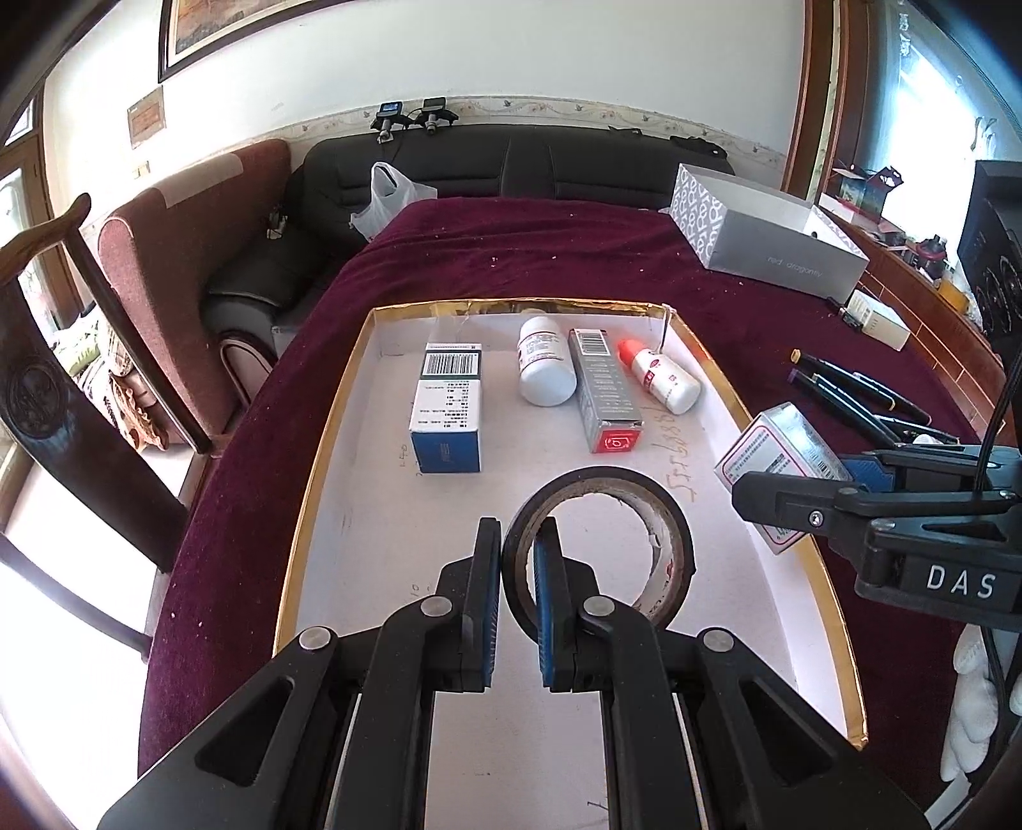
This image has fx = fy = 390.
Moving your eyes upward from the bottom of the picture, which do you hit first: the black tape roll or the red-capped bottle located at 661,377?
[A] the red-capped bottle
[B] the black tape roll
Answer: B
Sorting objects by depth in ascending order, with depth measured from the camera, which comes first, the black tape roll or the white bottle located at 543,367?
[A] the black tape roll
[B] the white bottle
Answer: A
